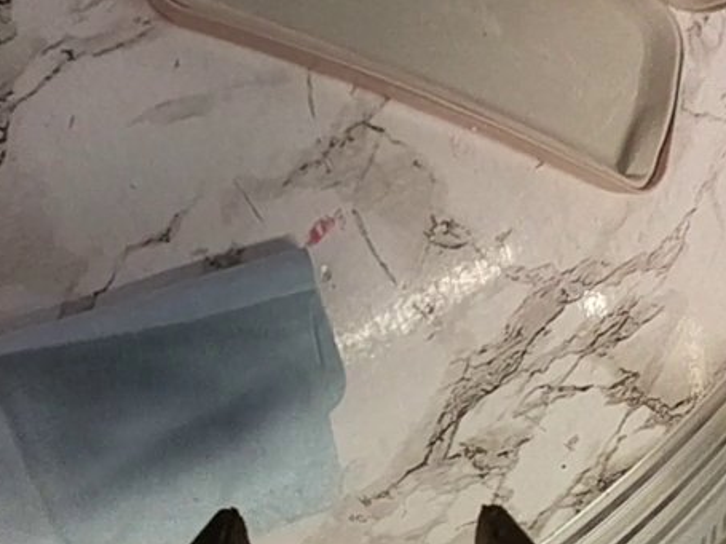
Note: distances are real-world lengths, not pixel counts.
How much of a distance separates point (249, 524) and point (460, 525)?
71mm

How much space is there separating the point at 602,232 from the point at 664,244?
0.115ft

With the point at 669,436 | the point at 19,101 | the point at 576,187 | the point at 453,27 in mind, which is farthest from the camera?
the point at 669,436

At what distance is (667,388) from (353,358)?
0.457 ft

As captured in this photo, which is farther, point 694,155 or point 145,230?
point 694,155

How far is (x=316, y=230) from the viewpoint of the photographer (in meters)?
0.135

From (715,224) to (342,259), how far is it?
0.529ft

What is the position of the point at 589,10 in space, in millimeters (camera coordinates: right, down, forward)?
(74, -84, 151)

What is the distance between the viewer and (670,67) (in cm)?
15.5

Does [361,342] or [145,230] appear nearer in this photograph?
[145,230]

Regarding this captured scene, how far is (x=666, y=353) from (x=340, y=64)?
0.164 metres

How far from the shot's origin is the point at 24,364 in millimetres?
114

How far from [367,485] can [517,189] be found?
9.8 centimetres

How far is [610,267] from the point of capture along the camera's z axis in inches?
6.73

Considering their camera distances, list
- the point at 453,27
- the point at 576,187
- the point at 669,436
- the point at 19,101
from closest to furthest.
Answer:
the point at 19,101
the point at 453,27
the point at 576,187
the point at 669,436

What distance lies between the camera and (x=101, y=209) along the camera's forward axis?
0.380 ft

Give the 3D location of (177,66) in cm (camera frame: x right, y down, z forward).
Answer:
(-4.4, -4.9, 11.6)

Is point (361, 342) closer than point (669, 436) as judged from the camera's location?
Yes

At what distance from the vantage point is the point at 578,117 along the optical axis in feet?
0.507

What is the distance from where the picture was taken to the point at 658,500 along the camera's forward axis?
21.0 centimetres

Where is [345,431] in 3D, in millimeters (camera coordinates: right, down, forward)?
(-5, 45, 146)

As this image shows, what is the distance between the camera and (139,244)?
0.395 ft

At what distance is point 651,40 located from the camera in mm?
159
